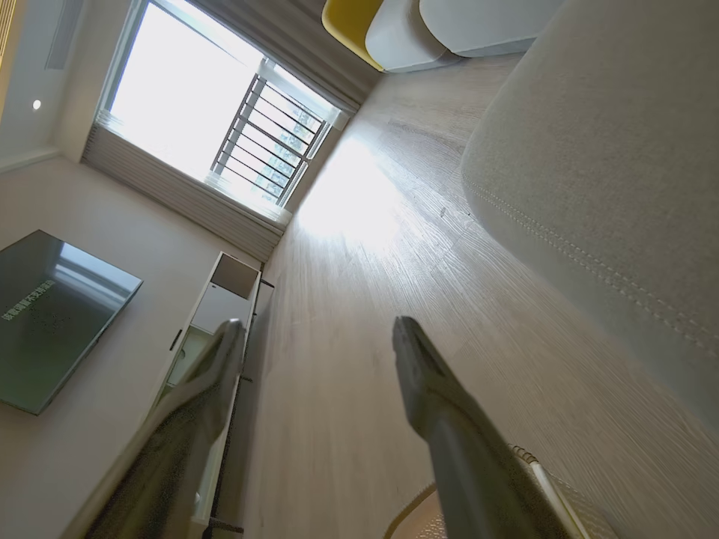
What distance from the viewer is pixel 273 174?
3.708 meters

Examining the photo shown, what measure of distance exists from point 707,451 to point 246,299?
7.427 feet

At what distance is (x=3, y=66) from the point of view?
82.18 inches

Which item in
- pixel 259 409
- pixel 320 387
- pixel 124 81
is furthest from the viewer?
pixel 124 81

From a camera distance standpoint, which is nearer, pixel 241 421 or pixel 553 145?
pixel 553 145

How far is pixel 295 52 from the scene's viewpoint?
3.165m

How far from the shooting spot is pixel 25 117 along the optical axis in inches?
98.95

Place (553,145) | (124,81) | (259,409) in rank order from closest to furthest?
(553,145) < (259,409) < (124,81)

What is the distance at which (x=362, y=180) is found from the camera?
2.115 m

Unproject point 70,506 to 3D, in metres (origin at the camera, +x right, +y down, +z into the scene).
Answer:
(-1.050, 0.869, 1.210)

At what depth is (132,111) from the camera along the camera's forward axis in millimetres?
3217

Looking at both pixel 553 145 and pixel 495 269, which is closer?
pixel 553 145

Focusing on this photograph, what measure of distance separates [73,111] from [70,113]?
3.7 cm

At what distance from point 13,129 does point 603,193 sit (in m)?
3.675

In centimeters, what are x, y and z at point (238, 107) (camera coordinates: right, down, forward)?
(-113.6, -152.4, 338.1)

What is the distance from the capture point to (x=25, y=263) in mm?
1807

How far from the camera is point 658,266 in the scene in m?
0.213

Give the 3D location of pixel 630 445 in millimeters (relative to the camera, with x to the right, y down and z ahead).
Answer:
(337, 219, 494)

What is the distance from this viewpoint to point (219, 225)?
3563 millimetres

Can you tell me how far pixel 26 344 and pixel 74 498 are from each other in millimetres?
721

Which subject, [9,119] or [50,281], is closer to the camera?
[50,281]

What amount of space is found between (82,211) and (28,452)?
1986mm

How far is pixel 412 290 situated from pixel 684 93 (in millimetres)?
900
